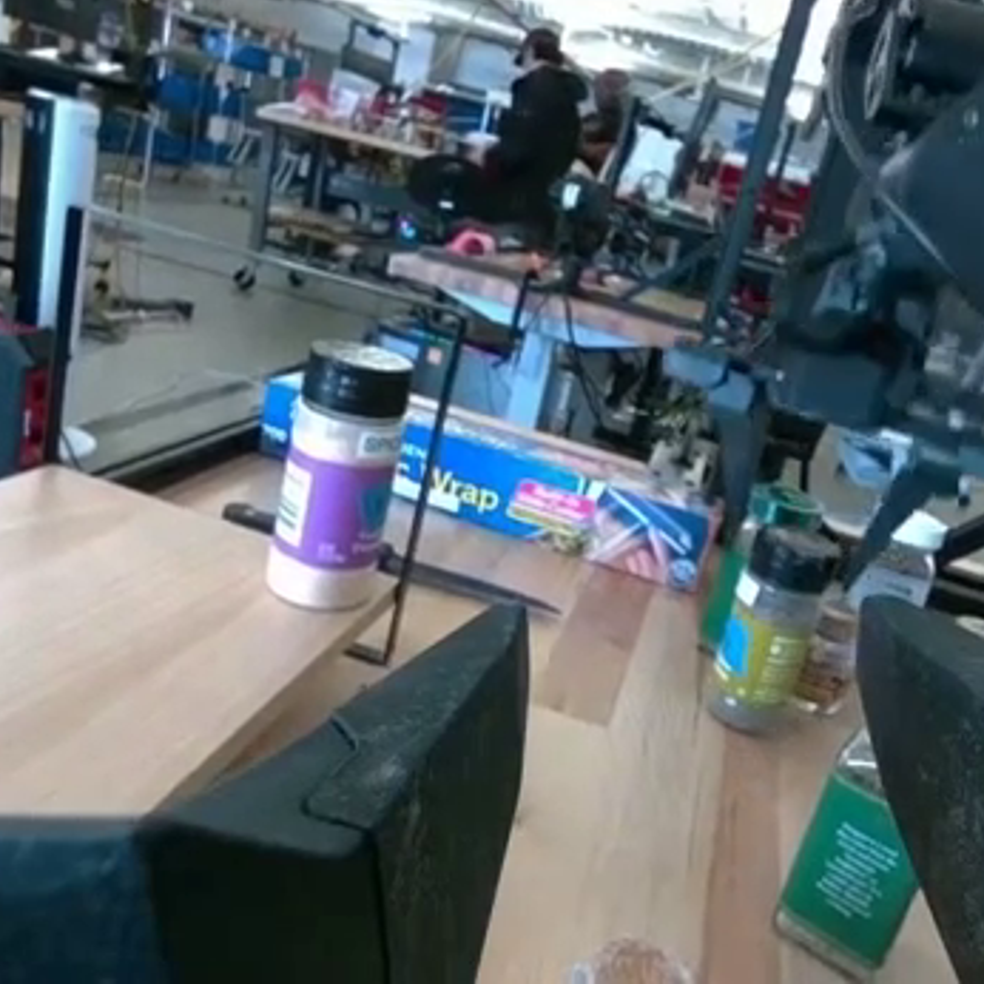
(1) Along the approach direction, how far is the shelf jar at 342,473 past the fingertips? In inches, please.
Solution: Looks like 10.5 in.
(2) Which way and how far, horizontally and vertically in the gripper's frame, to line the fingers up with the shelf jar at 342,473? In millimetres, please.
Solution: In the end effector's frame, pointing the fingers straight at the shelf jar at 342,473 calls for a shift of 119 mm to the left and 73 mm down.
